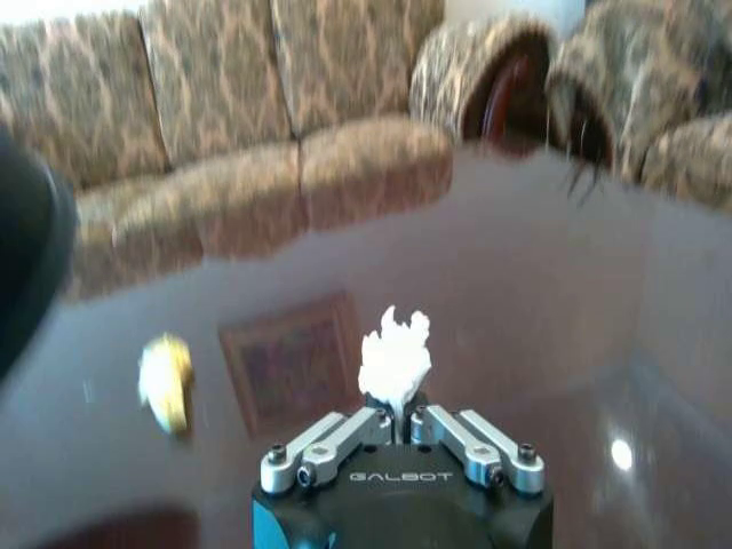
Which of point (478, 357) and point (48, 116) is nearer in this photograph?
point (478, 357)

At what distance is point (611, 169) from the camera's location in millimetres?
999

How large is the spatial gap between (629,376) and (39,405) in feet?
1.817

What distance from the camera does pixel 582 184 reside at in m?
0.568

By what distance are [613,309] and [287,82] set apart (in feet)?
5.038

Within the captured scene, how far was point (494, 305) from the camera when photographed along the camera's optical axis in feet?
1.226

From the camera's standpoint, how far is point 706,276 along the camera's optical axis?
1.169 feet

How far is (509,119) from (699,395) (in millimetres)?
1097

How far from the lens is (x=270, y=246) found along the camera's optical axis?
60.4 cm

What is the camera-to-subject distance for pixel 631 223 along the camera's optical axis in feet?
1.492

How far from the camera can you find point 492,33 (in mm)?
1122

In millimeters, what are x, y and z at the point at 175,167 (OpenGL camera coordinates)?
(-834, 367, -1602)

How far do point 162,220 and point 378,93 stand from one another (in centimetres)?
98.1

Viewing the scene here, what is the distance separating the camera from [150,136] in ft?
5.137

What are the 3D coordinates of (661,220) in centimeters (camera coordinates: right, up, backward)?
(35.8, 5.6, -45.0)

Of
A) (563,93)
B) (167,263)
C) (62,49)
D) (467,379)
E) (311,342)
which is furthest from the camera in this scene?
(62,49)

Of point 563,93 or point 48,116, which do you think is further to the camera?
point 48,116
